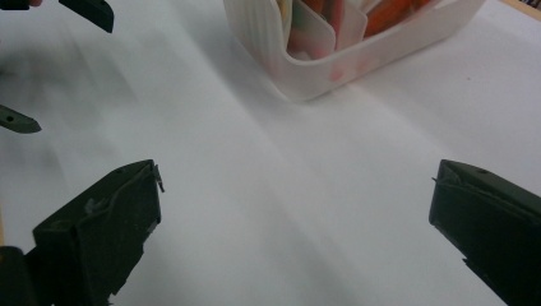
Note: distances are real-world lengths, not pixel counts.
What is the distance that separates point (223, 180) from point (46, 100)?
179 millimetres

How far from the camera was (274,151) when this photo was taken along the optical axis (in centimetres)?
21.1

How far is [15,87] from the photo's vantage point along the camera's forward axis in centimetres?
24.8

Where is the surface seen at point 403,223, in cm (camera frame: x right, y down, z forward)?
(8.8, 4.7, 18.1)

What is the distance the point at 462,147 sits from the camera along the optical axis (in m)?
0.210

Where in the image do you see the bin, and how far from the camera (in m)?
(345, 51), 0.191 m

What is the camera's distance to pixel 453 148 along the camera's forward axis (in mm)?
210

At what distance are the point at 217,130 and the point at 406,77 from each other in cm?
17.4

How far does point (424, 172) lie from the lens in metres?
0.200

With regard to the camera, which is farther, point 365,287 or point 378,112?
point 378,112

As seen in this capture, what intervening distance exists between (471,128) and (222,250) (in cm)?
21.1

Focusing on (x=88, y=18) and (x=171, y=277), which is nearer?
(x=171, y=277)

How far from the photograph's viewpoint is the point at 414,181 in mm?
196

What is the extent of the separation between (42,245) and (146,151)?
16.8 centimetres

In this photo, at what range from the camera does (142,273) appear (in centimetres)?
17.0

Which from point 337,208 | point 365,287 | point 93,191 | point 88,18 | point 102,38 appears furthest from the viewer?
point 102,38

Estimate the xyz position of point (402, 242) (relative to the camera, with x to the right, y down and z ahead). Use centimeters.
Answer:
(8.4, 5.7, 17.5)

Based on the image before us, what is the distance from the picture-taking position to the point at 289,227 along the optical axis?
182mm
